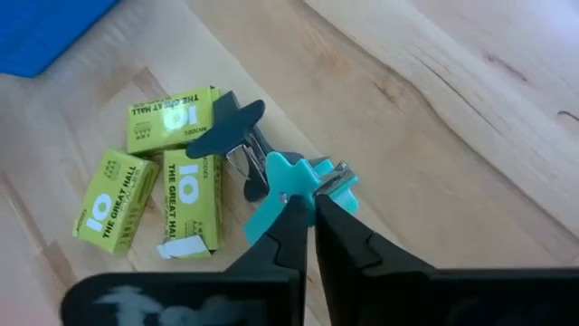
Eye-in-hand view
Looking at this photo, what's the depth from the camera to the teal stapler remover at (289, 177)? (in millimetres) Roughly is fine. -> 122 mm
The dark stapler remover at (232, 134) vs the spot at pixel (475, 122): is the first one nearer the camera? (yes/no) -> Yes
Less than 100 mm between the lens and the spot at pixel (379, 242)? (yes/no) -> Yes
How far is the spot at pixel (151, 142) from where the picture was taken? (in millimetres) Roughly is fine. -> 157 mm
